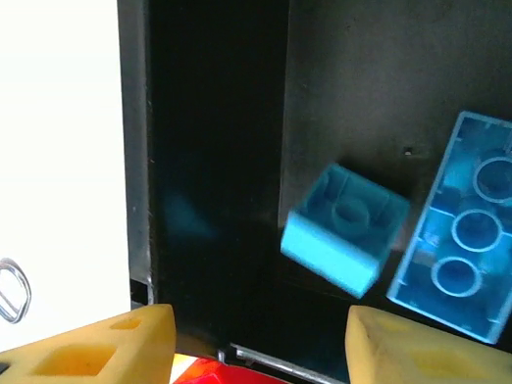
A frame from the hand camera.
### Which way should the camera pan to push the long blue lego at pixel column 478, row 235 further from the centre of the view, left or right?
Left.

### If the arm picks up objects in order from the left of the image to the right, which does it grab first, the long blue lego at pixel column 478, row 235 or the small blue lego at pixel column 345, row 228?
The small blue lego.

